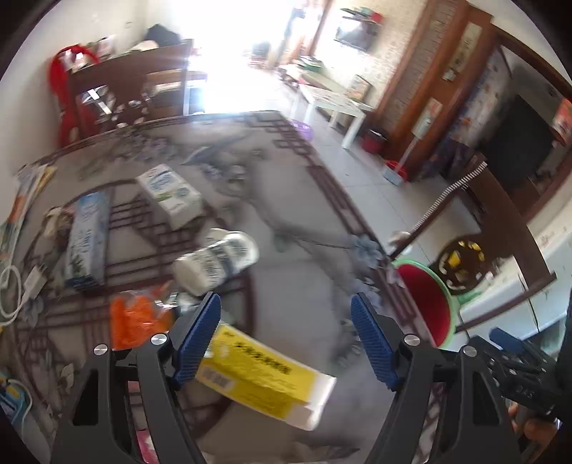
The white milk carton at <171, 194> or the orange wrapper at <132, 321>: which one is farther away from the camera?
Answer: the white milk carton
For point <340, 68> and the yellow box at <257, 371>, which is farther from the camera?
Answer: point <340, 68>
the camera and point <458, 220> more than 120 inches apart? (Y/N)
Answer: N
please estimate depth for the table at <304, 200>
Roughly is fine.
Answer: 15 inches
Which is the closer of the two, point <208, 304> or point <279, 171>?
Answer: point <208, 304>
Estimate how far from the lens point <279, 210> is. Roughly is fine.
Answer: 14 inches
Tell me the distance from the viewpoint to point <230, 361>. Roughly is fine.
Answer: 7 inches
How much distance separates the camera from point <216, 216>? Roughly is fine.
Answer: 12 inches
